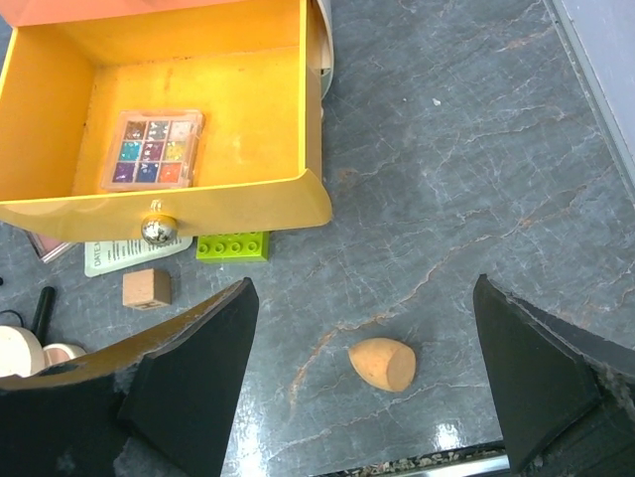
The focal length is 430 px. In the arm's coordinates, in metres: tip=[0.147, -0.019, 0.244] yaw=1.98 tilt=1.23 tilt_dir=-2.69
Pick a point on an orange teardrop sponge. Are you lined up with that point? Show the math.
Orange teardrop sponge: pixel (383, 364)
Spot straight below the gripper: (396, 345)
Offset right in the image ≈ -0.011 m
Offset up in the image ≈ -0.015 m
Image right, in the arm's axes = (cos(yaw), sin(yaw)) = (cos(1.98), sin(1.98)) = (-0.398, 0.917)
Image up, in the arm's axes = (-sin(yaw), cos(yaw)) = (-0.917, -0.398)
Move = offset right × image right + offset up × image up = -0.011 × (-0.398, 0.917) + (-0.015) × (-0.917, -0.398) = (0.018, -0.004) m
Target = tip + move = (0.147, -0.019) + (0.018, -0.004) = (0.165, -0.023) m
Distance to move = √(0.018² + (-0.004)²) = 0.018 m
Lined up (within 0.02 m)? 0.018 < 0.02, so yes
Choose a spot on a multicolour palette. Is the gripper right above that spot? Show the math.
Multicolour palette: pixel (149, 149)
Spot straight below the gripper: (396, 345)
Offset right in the image ≈ -0.193 m
Offset up in the image ≈ 0.148 m
Image right, in the arm's axes = (cos(yaw), sin(yaw)) = (cos(1.98), sin(1.98)) = (-0.398, 0.917)
Image up, in the arm's axes = (-sin(yaw), cos(yaw)) = (-0.917, -0.398)
Move = offset right × image right + offset up × image up = -0.193 × (-0.398, 0.917) + 0.148 × (-0.917, -0.398) = (-0.059, -0.236) m
Target = tip + move = (0.147, -0.019) + (-0.059, -0.236) = (0.088, -0.255) m
Distance to move = √((-0.059)² + (-0.236)²) = 0.243 m
Lined up (within 0.02 m)? 0.243 ≥ 0.02, so no
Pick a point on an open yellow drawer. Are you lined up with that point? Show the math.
Open yellow drawer: pixel (147, 208)
Spot straight below the gripper: (396, 345)
Offset right in the image ≈ -0.154 m
Offset up in the image ≈ 0.077 m
Image right, in the arm's axes = (cos(yaw), sin(yaw)) = (cos(1.98), sin(1.98)) = (-0.398, 0.917)
Image up, in the arm's axes = (-sin(yaw), cos(yaw)) = (-0.917, -0.398)
Move = offset right × image right + offset up × image up = -0.154 × (-0.398, 0.917) + 0.077 × (-0.917, -0.398) = (-0.009, -0.172) m
Target = tip + move = (0.147, -0.019) + (-0.009, -0.172) = (0.138, -0.191) m
Distance to move = √((-0.009)² + (-0.172)²) = 0.172 m
Lined up (within 0.02 m)? 0.172 ≥ 0.02, so no
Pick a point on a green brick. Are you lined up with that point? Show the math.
Green brick: pixel (233, 245)
Spot straight below the gripper: (396, 345)
Offset right in the image ≈ -0.150 m
Offset up in the image ≈ 0.092 m
Image right, in the arm's axes = (cos(yaw), sin(yaw)) = (cos(1.98), sin(1.98)) = (-0.398, 0.917)
Image up, in the arm's axes = (-sin(yaw), cos(yaw)) = (-0.917, -0.398)
Move = offset right × image right + offset up × image up = -0.150 × (-0.398, 0.917) + 0.092 × (-0.917, -0.398) = (-0.025, -0.174) m
Target = tip + move = (0.147, -0.019) + (-0.025, -0.174) = (0.122, -0.193) m
Distance to move = √((-0.025)² + (-0.174)²) = 0.176 m
Lined up (within 0.02 m)? 0.176 ≥ 0.02, so no
